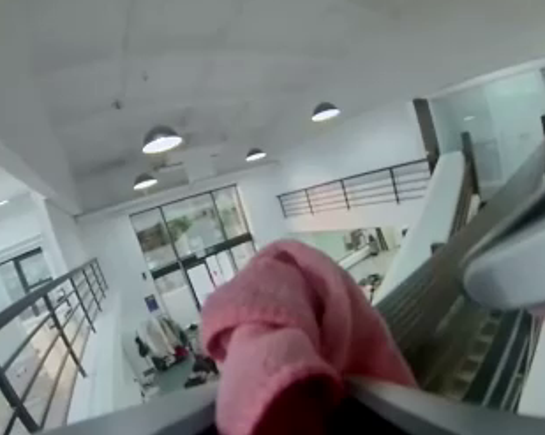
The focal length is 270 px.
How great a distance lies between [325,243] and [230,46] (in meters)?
7.048

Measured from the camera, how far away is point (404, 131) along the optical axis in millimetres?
5065

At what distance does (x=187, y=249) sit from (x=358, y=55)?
660.9 cm

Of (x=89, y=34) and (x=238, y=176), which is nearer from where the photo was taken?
(x=89, y=34)

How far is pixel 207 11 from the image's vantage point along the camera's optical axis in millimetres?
2975

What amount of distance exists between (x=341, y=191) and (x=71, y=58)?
6.094 m

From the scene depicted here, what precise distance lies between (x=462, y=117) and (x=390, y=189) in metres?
2.448

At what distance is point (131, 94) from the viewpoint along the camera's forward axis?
406.8 centimetres

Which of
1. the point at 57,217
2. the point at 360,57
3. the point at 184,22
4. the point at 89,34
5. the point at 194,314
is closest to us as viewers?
the point at 89,34

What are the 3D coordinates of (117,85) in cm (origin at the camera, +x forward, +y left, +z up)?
(369.2, 243.1, 210.1)

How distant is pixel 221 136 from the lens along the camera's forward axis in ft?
23.617

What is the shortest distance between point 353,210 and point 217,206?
4.180 metres

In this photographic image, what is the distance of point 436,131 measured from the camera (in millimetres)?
5414

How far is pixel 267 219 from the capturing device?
891.1 centimetres

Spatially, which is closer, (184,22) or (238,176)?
(184,22)

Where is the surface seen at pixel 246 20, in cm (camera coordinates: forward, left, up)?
(337.8, 40.6, 283.6)

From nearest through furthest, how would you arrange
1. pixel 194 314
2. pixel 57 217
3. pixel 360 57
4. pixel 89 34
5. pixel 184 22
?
pixel 89 34 → pixel 184 22 → pixel 57 217 → pixel 360 57 → pixel 194 314

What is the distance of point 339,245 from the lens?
9271 millimetres

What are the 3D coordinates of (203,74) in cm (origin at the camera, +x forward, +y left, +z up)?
(439.1, 122.1, 252.6)

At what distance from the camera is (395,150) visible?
5.309m

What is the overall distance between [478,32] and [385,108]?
8.063 feet

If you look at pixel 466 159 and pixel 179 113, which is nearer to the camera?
pixel 466 159

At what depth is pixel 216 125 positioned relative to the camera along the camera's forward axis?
21.460ft
